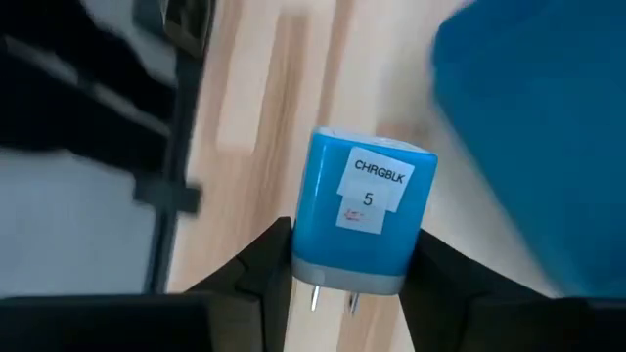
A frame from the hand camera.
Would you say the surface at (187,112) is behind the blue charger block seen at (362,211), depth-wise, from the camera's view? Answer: yes
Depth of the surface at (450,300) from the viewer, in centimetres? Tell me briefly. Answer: It's 6.6 centimetres away.
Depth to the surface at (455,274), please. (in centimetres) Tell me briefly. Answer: That's 6.7 centimetres.
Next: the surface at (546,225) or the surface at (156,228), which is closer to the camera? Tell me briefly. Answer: Should be the surface at (546,225).
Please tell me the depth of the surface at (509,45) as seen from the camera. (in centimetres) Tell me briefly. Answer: Maybe 20.4 centimetres.
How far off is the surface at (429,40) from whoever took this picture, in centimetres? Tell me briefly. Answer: The depth is 21.5 centimetres.
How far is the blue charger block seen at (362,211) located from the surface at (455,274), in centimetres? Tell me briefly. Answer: About 2.4 centimetres.
